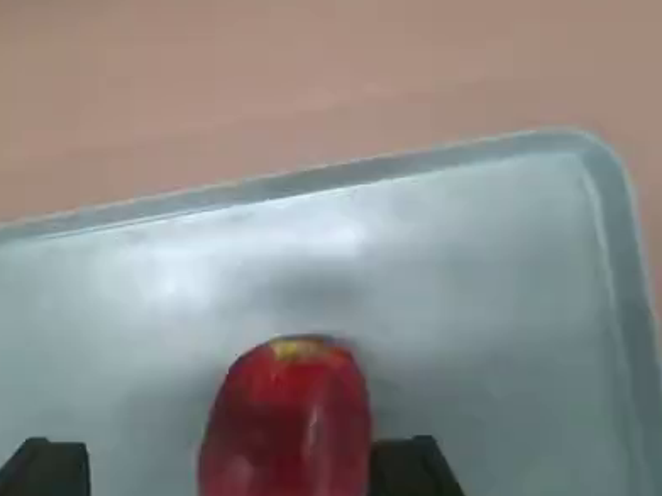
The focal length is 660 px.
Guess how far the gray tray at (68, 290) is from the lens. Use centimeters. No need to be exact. 32 cm.
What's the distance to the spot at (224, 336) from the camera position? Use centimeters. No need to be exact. 32 cm.
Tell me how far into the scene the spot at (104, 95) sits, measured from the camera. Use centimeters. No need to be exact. 32 cm.
